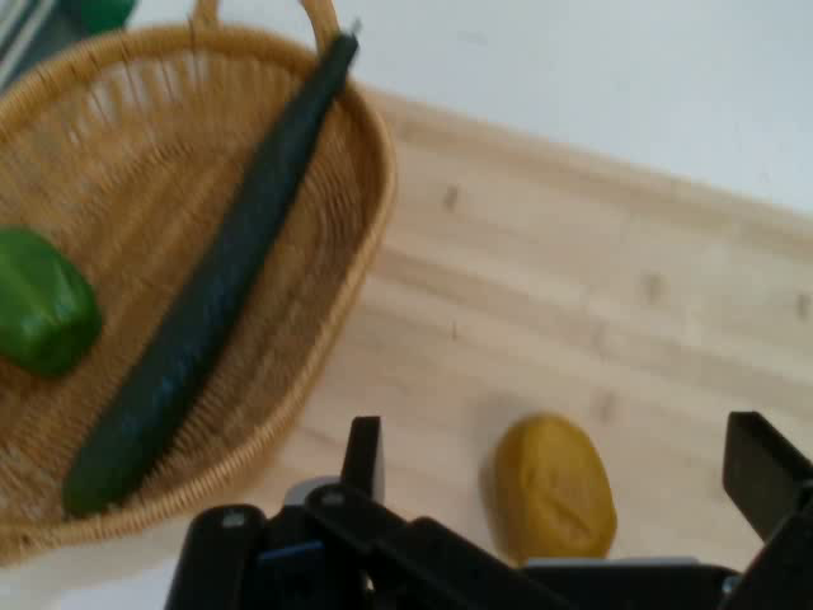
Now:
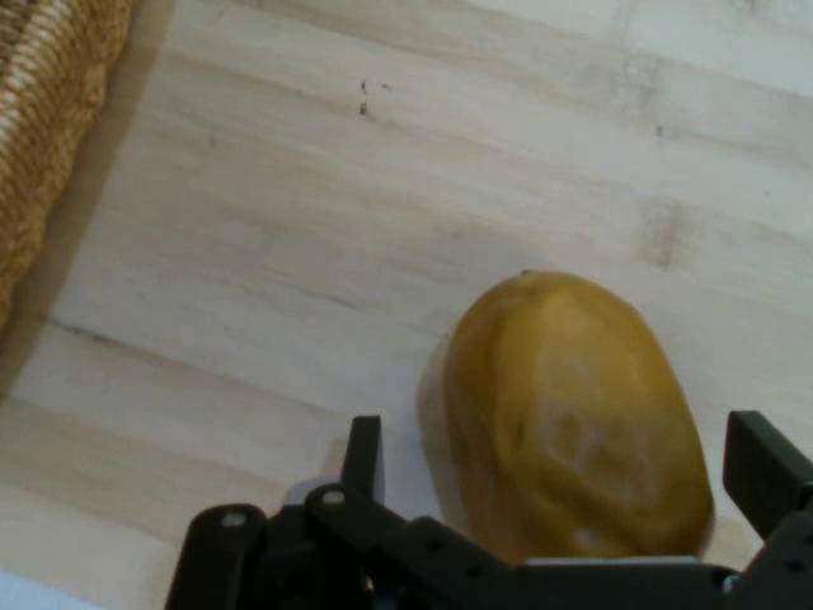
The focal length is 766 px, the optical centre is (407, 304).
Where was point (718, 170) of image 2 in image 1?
[631, 376]
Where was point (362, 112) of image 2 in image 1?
[453, 337]
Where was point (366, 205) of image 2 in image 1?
[454, 381]
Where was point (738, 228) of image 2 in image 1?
[641, 404]
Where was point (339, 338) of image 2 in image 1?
[440, 446]
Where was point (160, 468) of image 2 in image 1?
hidden
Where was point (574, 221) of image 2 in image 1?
[559, 396]
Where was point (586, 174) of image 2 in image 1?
[565, 373]
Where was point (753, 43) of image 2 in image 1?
[650, 314]
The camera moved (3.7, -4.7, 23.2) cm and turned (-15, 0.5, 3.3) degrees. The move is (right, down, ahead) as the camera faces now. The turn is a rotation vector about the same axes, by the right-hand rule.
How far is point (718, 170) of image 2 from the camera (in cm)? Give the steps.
In image 1: (631, 376)
Lens distortion: small
With the camera's turn undone = (631, 376) rotated by (15, -0.5, -3.3) degrees = (624, 161)
Disparity in x = 624 - 718 = -94 px
Pixels from centre = 624 - 407 = 217 px
Depth = (focal length * move right - pixels from centre * move ahead) / disparity = (766 * 3.7 - 217 * 23.2) / (-94) = (2834.2 - 5034.4) / (-94) = -2200.2 / (-94) = 23.4 cm
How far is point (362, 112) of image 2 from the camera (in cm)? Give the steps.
In image 1: (453, 337)
Lens distortion: small
With the camera's turn undone = (453, 337) rotated by (15, -0.5, -3.3) degrees = (443, 131)
Disparity in x = 443 - 362 = 81 px
Pixels from centre = 443 - 407 = 36 px
Depth = (focal length * move right - pixels from centre * move ahead) / disparity = (766 * 3.7 - 36 * 23.2) / 81 = (2834.2 - 835.2) / 81 = 1999 / 81 = 24.7 cm
